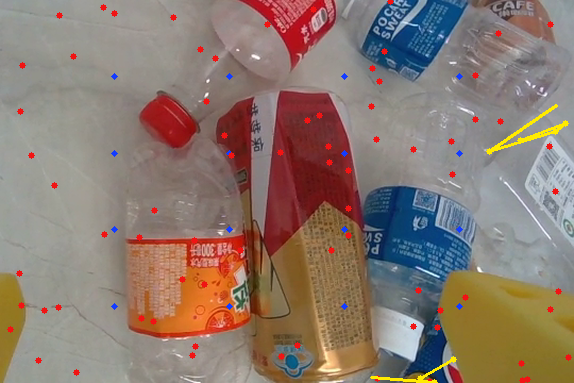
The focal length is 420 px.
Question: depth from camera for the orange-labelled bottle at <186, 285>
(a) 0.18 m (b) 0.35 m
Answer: (a)

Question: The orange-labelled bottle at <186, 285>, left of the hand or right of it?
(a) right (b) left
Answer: (b)

